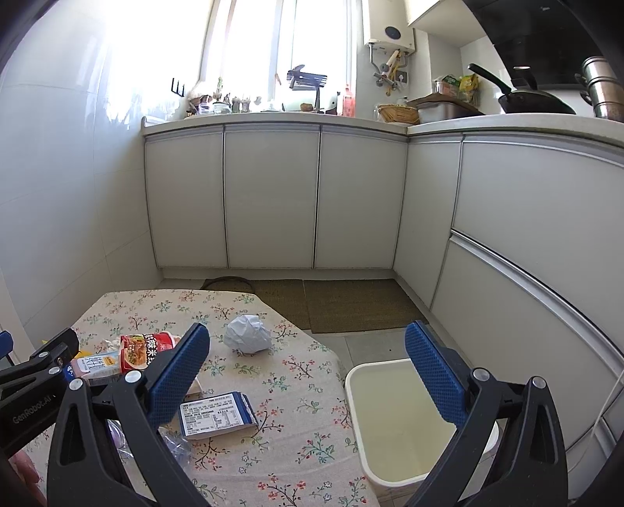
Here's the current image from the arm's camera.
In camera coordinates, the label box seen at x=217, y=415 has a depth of 248 mm.
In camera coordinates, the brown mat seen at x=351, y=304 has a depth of 1010 mm.
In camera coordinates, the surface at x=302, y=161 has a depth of 937 mm.
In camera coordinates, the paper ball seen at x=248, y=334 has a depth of 373 mm.
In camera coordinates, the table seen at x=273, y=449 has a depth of 229 mm.
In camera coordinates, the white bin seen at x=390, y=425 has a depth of 429 mm.
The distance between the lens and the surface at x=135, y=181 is 812 mm.
